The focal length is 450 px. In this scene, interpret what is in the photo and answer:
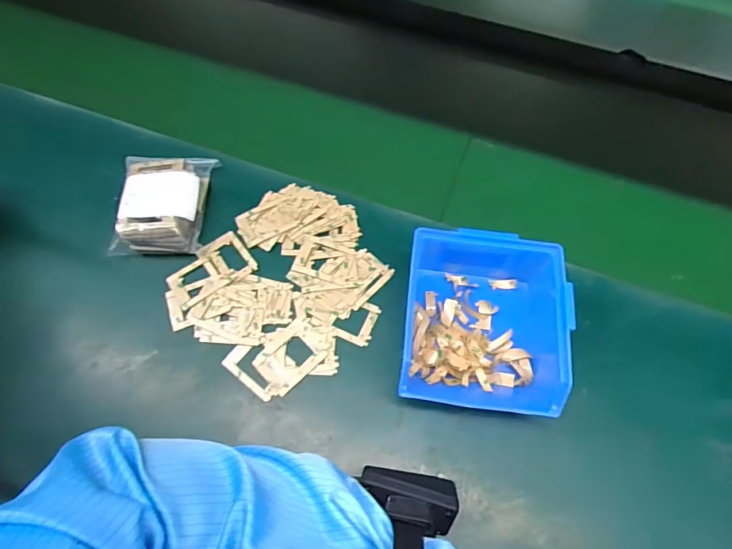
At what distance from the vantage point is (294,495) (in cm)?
27.9

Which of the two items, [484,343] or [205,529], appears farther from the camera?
[484,343]

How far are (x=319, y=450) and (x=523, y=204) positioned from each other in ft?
0.987

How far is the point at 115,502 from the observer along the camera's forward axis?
0.241 m

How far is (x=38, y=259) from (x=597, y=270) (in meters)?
0.501

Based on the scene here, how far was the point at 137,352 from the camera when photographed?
386 millimetres

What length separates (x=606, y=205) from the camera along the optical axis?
0.442 m

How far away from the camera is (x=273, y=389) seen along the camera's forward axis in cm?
37.5

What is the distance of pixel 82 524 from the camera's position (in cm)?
22.7

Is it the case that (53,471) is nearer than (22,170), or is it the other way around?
(53,471)

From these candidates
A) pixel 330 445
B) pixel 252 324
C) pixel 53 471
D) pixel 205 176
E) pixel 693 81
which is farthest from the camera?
pixel 693 81

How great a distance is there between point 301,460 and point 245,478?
49mm

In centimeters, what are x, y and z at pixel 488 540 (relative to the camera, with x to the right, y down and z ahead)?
(8.9, 19.4, 32.9)

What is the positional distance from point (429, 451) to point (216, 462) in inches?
6.42

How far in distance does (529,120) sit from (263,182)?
15.82 inches

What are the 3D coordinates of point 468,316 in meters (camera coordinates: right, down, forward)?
(0.090, 0.037, 0.397)

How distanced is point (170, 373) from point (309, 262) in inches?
6.05

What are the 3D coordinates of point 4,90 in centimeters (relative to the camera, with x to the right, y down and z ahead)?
(-38.5, -19.6, 48.1)

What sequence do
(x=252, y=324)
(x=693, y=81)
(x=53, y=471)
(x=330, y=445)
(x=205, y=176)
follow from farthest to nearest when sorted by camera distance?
(x=693, y=81), (x=205, y=176), (x=252, y=324), (x=330, y=445), (x=53, y=471)

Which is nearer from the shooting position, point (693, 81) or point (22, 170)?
point (22, 170)

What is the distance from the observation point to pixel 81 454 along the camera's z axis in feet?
0.874

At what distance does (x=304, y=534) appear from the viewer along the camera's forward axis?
259 mm

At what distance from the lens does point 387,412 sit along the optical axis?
1.215ft
